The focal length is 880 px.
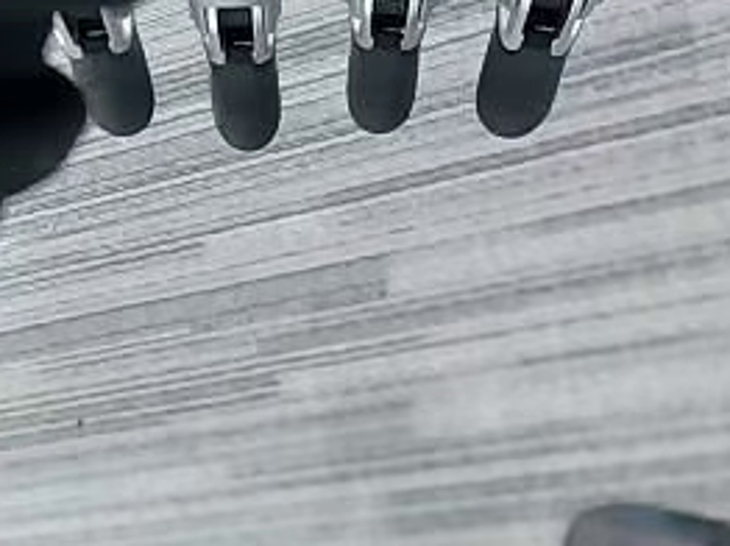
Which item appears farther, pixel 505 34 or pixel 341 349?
pixel 341 349

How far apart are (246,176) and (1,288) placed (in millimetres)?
234

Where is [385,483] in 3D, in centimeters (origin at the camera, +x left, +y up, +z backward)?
(-1.4, -14.4, -61.2)

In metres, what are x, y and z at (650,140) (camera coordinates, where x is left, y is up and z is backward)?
(-0.177, 0.084, -0.605)

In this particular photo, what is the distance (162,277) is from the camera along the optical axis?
2.190 feet

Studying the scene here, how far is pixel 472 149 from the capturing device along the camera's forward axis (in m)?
0.628

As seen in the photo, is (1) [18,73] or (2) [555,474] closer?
(1) [18,73]

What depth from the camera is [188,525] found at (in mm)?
639

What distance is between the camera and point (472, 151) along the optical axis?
628 mm

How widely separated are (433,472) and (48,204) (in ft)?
1.229

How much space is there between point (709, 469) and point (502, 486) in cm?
12.0

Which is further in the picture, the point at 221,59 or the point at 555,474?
the point at 555,474

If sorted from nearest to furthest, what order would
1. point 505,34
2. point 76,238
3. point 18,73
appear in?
point 18,73 < point 505,34 < point 76,238

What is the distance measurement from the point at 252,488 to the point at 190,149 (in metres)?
0.265

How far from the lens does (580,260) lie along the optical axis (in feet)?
1.981

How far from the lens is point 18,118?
5.9cm

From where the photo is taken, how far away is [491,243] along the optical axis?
0.617m

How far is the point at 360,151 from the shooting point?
2.113 ft

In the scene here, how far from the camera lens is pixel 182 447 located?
2.120 ft

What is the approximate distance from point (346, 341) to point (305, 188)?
117 millimetres

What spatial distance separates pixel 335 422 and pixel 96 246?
0.241 m

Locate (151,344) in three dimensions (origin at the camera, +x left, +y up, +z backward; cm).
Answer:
(16.4, -5.4, -66.3)

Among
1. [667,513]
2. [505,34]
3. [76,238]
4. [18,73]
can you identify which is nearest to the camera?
[18,73]
